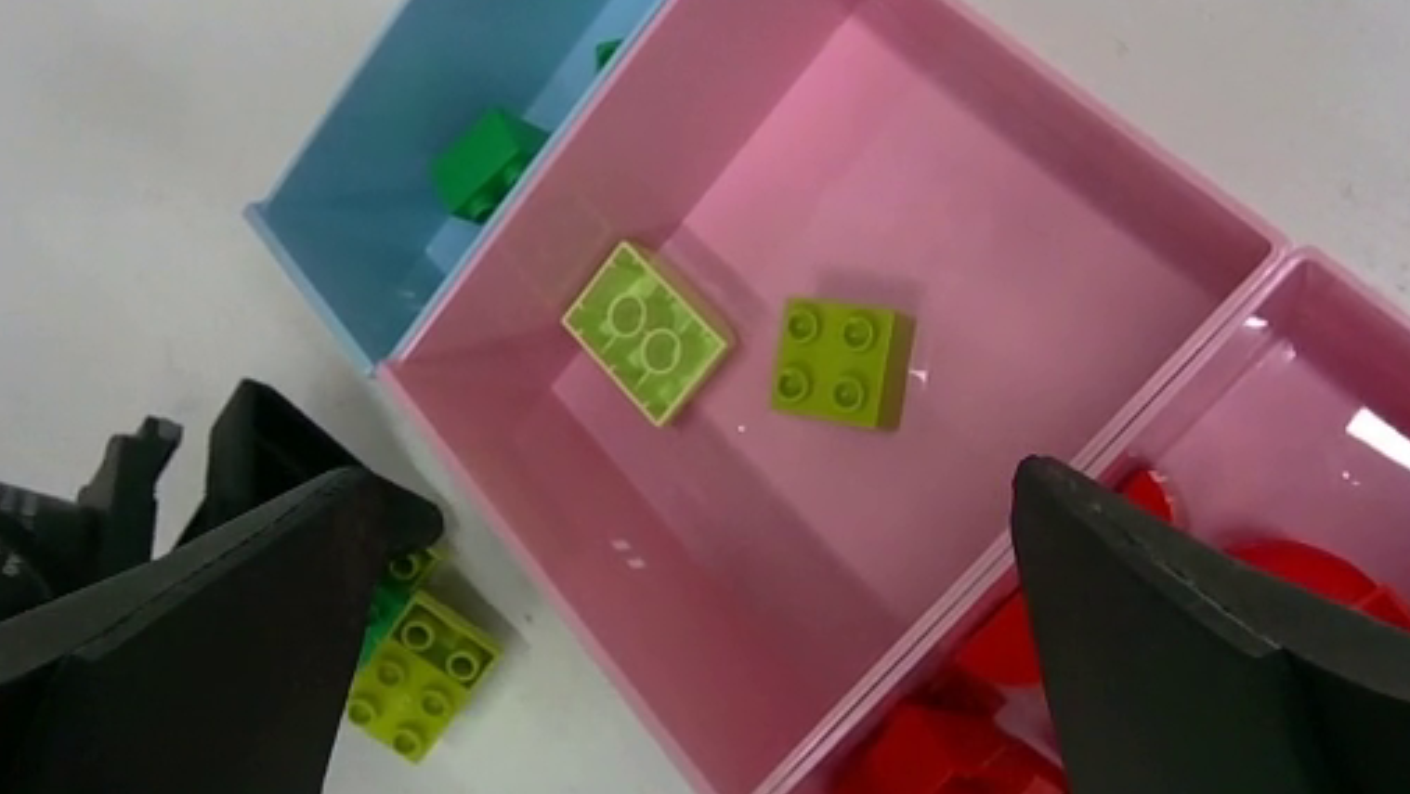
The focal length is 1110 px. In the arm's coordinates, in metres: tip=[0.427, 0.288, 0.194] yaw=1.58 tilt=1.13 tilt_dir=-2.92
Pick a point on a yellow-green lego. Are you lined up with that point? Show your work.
Yellow-green lego: pixel (645, 324)
Where the gripper would land if it went straight down: (967, 529)
Error right in the image ~ -0.083 m
Error up in the image ~ 0.059 m
Image right, in the arm's axes = (cos(yaw), sin(yaw)) = (cos(1.58), sin(1.58)) = (-0.009, 1.000)
Image up, in the arm's axes = (-sin(yaw), cos(yaw)) = (-1.000, -0.009)
Move = error right * image right + error up * image up = -0.083 * (-0.009, 1.000) + 0.059 * (-1.000, -0.009) = (-0.058, -0.084) m
New position = tip + move = (0.427, 0.288) + (-0.058, -0.084) = (0.369, 0.204) m
Length of the move = sqrt((-0.058)**2 + (-0.084)**2) = 0.102 m
Lined up (within 0.02 m)? 0.102 >= 0.02, so no
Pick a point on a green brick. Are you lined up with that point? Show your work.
Green brick: pixel (489, 157)
Where the gripper would land if it went straight down: (967, 529)
Error right in the image ~ -0.130 m
Error up in the image ~ 0.113 m
Image right, in the arm's axes = (cos(yaw), sin(yaw)) = (cos(1.58), sin(1.58)) = (-0.009, 1.000)
Image up, in the arm's axes = (-sin(yaw), cos(yaw)) = (-1.000, -0.009)
Move = error right * image right + error up * image up = -0.130 * (-0.009, 1.000) + 0.113 * (-1.000, -0.009) = (-0.112, -0.131) m
New position = tip + move = (0.427, 0.288) + (-0.112, -0.131) = (0.315, 0.157) m
Length of the move = sqrt((-0.112)**2 + (-0.131)**2) = 0.172 m
Lined up (within 0.02 m)? 0.172 >= 0.02, so no
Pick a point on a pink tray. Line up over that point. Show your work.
Pink tray: pixel (817, 129)
Where the gripper would land if it went straight down: (967, 529)
Error right in the image ~ -0.035 m
Error up in the image ~ 0.116 m
Image right, in the arm's axes = (cos(yaw), sin(yaw)) = (cos(1.58), sin(1.58)) = (-0.009, 1.000)
Image up, in the arm's axes = (-sin(yaw), cos(yaw)) = (-1.000, -0.009)
Move = error right * image right + error up * image up = -0.035 * (-0.009, 1.000) + 0.116 * (-1.000, -0.009) = (-0.116, -0.036) m
New position = tip + move = (0.427, 0.288) + (-0.116, -0.036) = (0.311, 0.252) m
Length of the move = sqrt((-0.116)**2 + (-0.036)**2) = 0.121 m
Lined up before moving (within 0.02 m)? 0.121 >= 0.02, so no
